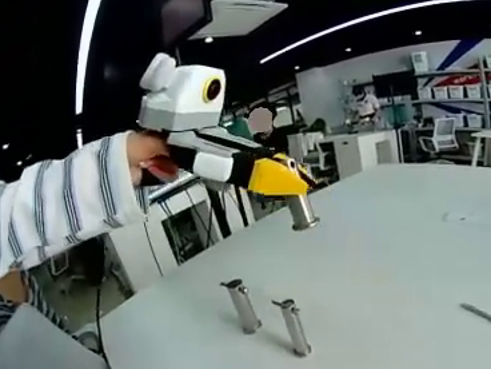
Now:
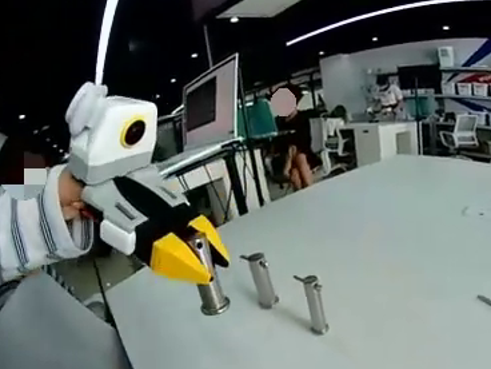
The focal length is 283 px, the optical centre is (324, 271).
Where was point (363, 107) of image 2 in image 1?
[341, 119]
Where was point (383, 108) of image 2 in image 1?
[361, 119]
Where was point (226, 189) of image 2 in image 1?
[208, 212]
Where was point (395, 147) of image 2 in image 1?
[376, 157]
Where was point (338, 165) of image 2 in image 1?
[320, 179]
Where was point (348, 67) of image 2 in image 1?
[324, 80]
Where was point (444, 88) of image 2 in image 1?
[421, 94]
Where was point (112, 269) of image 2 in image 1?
[103, 297]
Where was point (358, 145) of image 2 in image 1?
[338, 157]
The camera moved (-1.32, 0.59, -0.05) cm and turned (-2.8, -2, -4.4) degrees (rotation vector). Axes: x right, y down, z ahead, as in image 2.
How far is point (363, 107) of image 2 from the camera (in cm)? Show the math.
Match in image 1: (341, 119)
Lens distortion: too large to triangulate
Depth by eye: about 505.1 cm
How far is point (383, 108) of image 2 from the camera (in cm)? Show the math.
Match in image 1: (361, 119)
Lens distortion: too large to triangulate
Depth by eye: about 394.3 cm
